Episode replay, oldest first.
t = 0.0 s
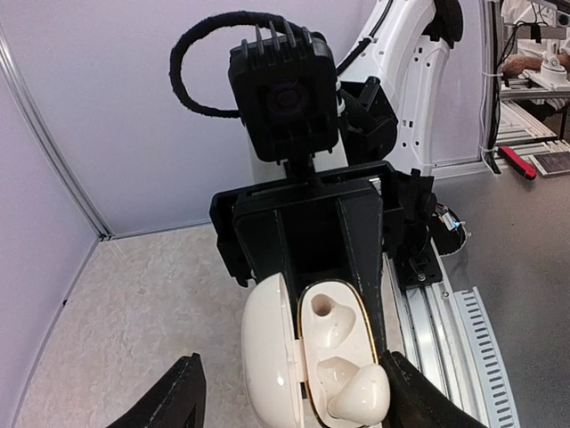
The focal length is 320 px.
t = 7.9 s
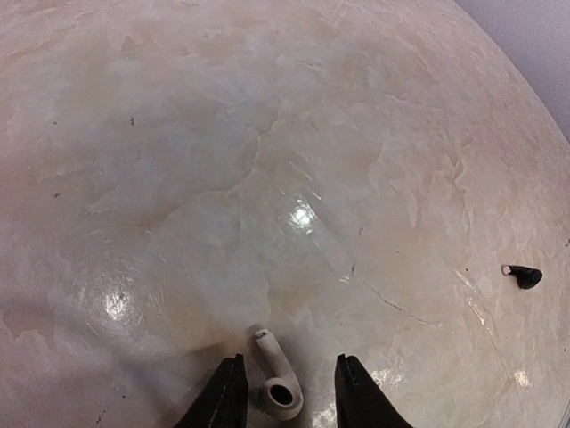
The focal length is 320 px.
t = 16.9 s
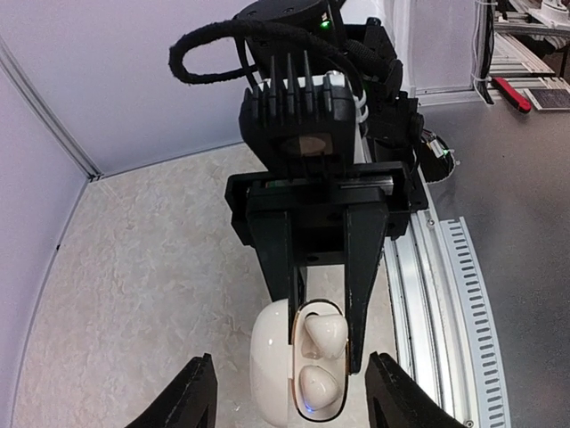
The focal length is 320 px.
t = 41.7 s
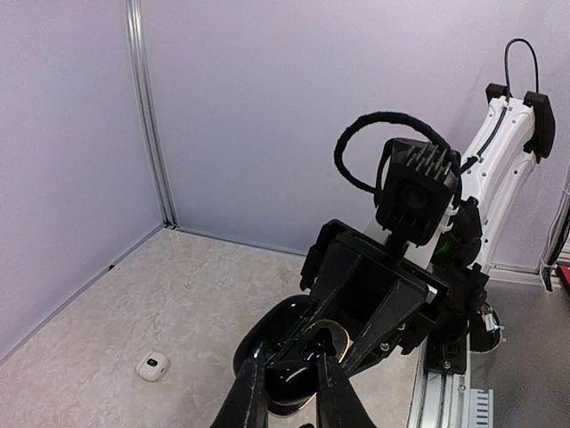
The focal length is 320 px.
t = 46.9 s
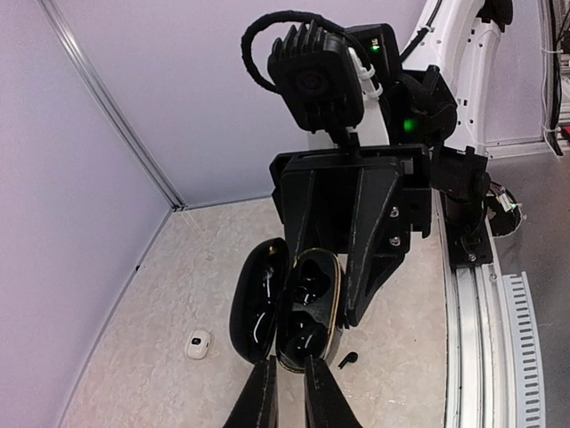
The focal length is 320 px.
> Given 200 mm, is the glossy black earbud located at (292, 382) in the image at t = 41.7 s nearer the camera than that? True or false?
True
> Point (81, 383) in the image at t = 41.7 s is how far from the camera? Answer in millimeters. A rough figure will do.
The image puts point (81, 383) in the image at t = 41.7 s at a depth of 402 mm.
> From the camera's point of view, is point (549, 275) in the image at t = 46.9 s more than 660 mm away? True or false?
False
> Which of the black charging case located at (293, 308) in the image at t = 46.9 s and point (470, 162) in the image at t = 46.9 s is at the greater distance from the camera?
Of the black charging case located at (293, 308) in the image at t = 46.9 s and point (470, 162) in the image at t = 46.9 s, the more remote from the camera is point (470, 162) in the image at t = 46.9 s.
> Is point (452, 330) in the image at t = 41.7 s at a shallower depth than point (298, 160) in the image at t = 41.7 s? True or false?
True
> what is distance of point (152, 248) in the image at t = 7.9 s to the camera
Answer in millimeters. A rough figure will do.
Relative to the camera, point (152, 248) in the image at t = 7.9 s sits at a depth of 105 mm.
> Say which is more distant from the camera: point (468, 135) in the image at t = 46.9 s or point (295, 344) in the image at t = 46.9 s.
Between point (468, 135) in the image at t = 46.9 s and point (295, 344) in the image at t = 46.9 s, the more distant from the lens is point (468, 135) in the image at t = 46.9 s.
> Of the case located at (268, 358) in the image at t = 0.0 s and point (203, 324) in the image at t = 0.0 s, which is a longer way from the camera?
Seen from the camera, of the case located at (268, 358) in the image at t = 0.0 s and point (203, 324) in the image at t = 0.0 s the further one is point (203, 324) in the image at t = 0.0 s.
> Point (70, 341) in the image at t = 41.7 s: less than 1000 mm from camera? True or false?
True
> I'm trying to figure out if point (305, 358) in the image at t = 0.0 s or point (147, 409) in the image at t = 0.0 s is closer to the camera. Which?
In the depth comparison of point (305, 358) in the image at t = 0.0 s and point (147, 409) in the image at t = 0.0 s, the closer one is point (147, 409) in the image at t = 0.0 s.
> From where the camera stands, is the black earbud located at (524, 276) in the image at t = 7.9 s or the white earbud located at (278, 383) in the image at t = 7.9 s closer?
Of the black earbud located at (524, 276) in the image at t = 7.9 s and the white earbud located at (278, 383) in the image at t = 7.9 s, the shallower in depth is the white earbud.
